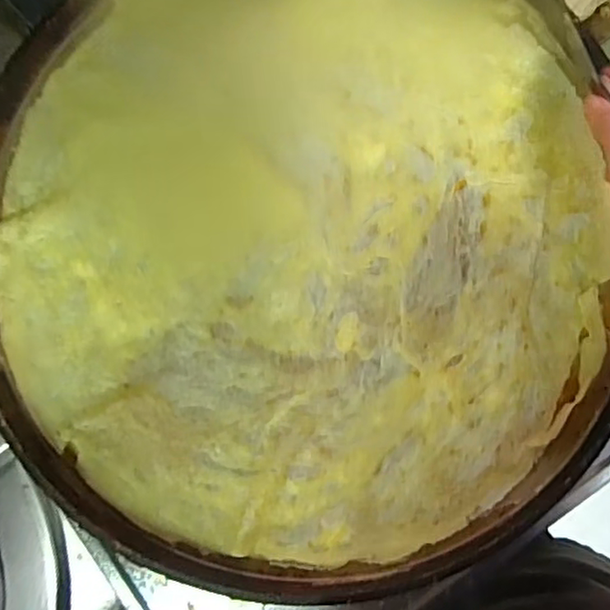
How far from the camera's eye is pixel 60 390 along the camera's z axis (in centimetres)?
51.4

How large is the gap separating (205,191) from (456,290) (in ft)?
0.72

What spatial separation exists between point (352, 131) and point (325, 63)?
0.06m

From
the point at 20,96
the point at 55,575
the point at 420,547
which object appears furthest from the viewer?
the point at 55,575

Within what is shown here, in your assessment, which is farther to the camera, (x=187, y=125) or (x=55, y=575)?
(x=55, y=575)

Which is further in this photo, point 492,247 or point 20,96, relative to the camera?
point 20,96

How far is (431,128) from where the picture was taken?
48.5cm

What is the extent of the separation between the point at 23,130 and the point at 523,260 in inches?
16.41

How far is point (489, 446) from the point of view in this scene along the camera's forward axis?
467 millimetres

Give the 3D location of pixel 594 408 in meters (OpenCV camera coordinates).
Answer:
(0.226, 0.080, 0.455)

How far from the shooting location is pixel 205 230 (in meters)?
0.51

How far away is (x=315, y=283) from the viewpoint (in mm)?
492

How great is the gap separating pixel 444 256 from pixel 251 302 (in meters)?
0.16

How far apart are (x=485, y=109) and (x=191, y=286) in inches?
10.88

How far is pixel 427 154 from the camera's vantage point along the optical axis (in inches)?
19.06

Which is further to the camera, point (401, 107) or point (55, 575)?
point (55, 575)

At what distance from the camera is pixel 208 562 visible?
497 mm

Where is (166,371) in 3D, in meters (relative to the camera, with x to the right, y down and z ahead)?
(-0.105, 0.051, 0.505)

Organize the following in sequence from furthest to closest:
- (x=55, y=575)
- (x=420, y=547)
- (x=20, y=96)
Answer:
(x=55, y=575), (x=20, y=96), (x=420, y=547)

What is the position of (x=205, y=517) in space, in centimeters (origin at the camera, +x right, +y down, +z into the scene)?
(-7.3, 16.4, 49.8)

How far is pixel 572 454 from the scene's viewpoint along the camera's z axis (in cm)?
45.6

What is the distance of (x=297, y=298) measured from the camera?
1.620ft

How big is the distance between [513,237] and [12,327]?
1.326ft
